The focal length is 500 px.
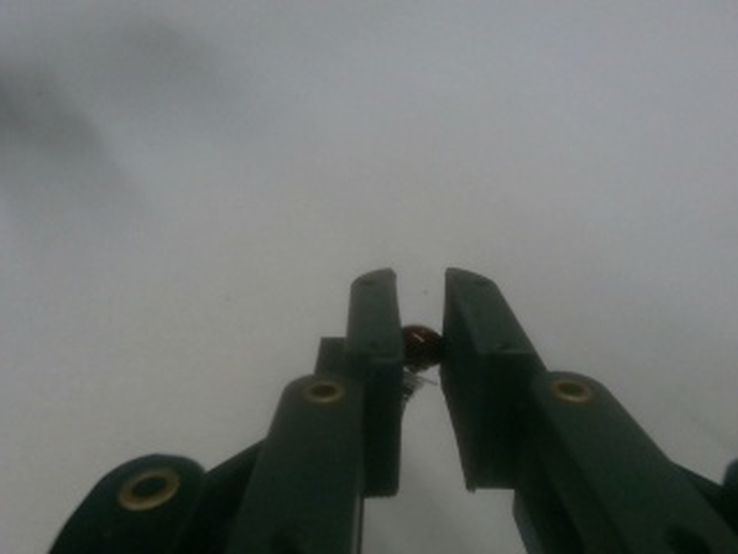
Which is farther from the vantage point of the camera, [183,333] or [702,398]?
[183,333]

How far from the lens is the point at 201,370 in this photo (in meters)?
0.158

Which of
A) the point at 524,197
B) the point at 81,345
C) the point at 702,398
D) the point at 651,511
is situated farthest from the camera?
the point at 524,197

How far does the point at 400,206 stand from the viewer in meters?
0.200

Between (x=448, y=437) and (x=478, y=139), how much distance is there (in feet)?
0.457

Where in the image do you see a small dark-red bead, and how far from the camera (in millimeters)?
[418,342], 98 millimeters

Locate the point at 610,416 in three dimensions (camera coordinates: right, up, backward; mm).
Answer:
(31, -18, -63)

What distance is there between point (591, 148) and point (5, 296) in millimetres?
240

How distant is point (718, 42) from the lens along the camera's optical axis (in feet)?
0.878

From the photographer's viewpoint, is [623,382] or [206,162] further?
[206,162]

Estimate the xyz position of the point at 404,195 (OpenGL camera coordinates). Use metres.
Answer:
(0.015, 0.033, -0.205)

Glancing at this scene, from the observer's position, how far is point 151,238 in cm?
19.7

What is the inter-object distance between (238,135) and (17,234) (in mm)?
101

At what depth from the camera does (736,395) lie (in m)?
0.143

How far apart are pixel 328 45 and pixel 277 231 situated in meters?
0.150

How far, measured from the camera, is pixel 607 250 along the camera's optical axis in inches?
7.10

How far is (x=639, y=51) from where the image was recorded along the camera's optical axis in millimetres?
266

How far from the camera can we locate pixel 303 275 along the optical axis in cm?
18.1
